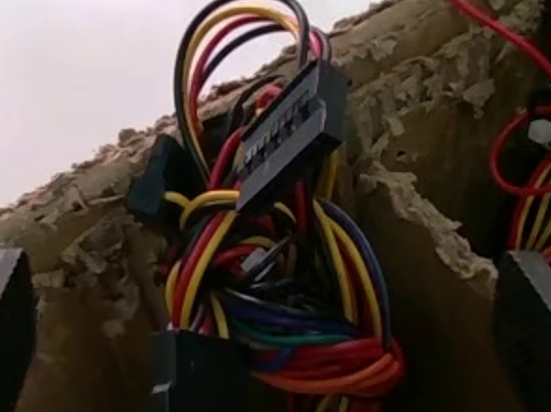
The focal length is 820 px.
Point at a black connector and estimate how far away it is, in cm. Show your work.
Position in the image: (295, 137)
Edges: (241, 188), (345, 84)
Size in the image = sqrt((345 - 241)^2 + (188 - 84)^2) = 147 px
Actual size ≈ 3.0 cm
Distance = focal length * actual size / size in the image = 820 * 3.0 / 147 = 16.7 cm
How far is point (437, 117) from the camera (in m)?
0.205
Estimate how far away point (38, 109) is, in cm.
55.9
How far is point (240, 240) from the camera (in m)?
0.173
